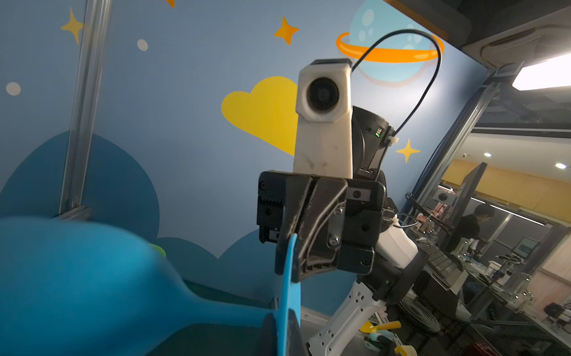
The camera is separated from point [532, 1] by 1.920 m.
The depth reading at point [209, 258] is 0.741 m.
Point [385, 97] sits 0.676 m from the camera.
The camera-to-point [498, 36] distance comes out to 2.074 m.
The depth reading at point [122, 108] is 0.606 m.
